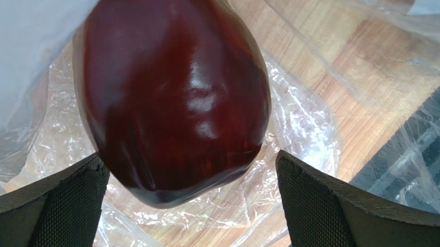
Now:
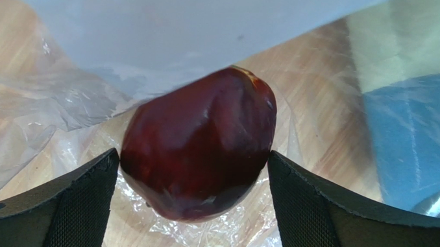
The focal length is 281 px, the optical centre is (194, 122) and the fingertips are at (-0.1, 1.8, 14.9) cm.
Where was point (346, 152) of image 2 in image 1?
[393, 20]
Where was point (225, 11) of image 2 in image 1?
out of view
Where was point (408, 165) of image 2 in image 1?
out of view
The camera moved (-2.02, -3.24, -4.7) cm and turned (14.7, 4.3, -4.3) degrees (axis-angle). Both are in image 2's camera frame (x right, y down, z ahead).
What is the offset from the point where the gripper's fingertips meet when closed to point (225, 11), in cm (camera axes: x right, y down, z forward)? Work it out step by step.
Match in image 1: out of view, so can't triangulate
Depth by eye ≈ 18.1 cm
Right of the camera = (x − centre x) × depth / focal length = (225 − 194) × 18.1 / 281 = 2.0 cm
Down from the camera = (y − centre y) × depth / focal length = (11 − 122) × 18.1 / 281 = -7.1 cm
Offset = (right, down, depth) − fingertips = (2.0, -7.1, 18.1) − (-0.1, 1.8, 14.9) = (2.1, -8.9, 3.2) cm
If I closed now, would that point be between the fingertips? no
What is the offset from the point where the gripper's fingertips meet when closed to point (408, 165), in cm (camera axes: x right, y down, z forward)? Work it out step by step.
Match in image 1: out of view, so can't triangulate
Depth by eye ≈ 16.0 cm
Right of the camera = (x − centre x) × depth / focal length = (408 − 194) × 16.0 / 281 = 12.2 cm
Down from the camera = (y − centre y) × depth / focal length = (165 − 122) × 16.0 / 281 = 2.4 cm
Offset = (right, down, depth) − fingertips = (12.2, 2.4, 16.0) − (-0.1, 1.8, 14.9) = (12.3, 0.6, 1.1) cm
If I closed now, would that point be between the fingertips? no
